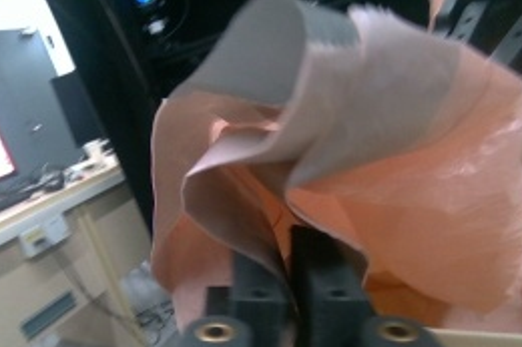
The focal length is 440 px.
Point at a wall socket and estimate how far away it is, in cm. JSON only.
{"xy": [47, 233], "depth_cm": 144.3}
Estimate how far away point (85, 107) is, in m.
2.076
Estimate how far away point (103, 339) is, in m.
1.882
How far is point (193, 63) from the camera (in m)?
1.389
